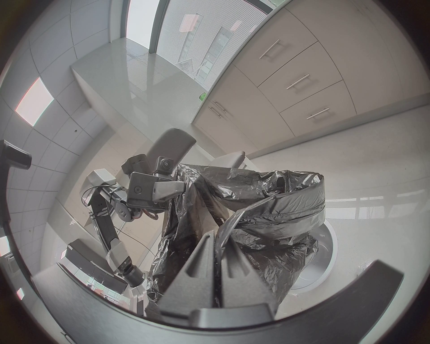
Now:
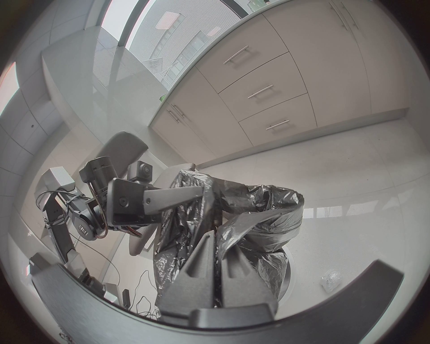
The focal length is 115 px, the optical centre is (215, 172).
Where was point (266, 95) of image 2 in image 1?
[304, 85]
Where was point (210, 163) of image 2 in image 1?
[253, 155]
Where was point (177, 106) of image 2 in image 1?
[218, 102]
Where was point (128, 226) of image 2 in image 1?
moved
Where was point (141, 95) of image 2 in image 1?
[181, 95]
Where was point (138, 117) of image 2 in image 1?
[181, 115]
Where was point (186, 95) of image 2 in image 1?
[226, 91]
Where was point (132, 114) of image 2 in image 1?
[174, 113]
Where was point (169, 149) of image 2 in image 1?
[212, 143]
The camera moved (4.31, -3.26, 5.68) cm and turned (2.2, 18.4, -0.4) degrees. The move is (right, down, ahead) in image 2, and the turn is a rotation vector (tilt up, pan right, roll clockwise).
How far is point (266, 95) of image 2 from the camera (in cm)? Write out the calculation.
In image 1: (304, 85)
Lens distortion: too large to triangulate
Estimated depth ≈ 52.3 cm
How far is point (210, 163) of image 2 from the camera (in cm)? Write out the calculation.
In image 1: (253, 155)
Lens distortion: small
With the camera's turn undone = (253, 155) rotated by (-2.2, -18.4, 0.4) degrees = (215, 160)
Shift in x = 215 - 210 = 5 px, too small to triangulate
Estimated depth ≈ 126.8 cm
